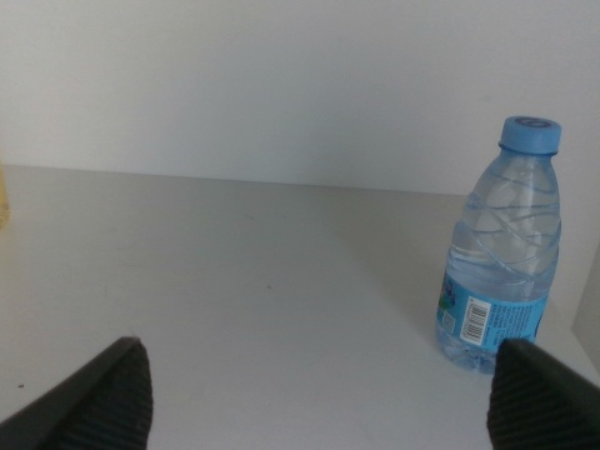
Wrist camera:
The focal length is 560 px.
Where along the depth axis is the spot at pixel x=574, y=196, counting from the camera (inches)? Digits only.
25.6
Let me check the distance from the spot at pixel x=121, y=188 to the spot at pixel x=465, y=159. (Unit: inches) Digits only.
14.9
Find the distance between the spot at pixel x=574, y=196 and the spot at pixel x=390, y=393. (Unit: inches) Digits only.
16.2
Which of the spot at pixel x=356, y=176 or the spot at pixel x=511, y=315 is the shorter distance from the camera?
spot at pixel x=511, y=315
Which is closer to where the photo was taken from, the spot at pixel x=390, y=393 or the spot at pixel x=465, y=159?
spot at pixel x=390, y=393
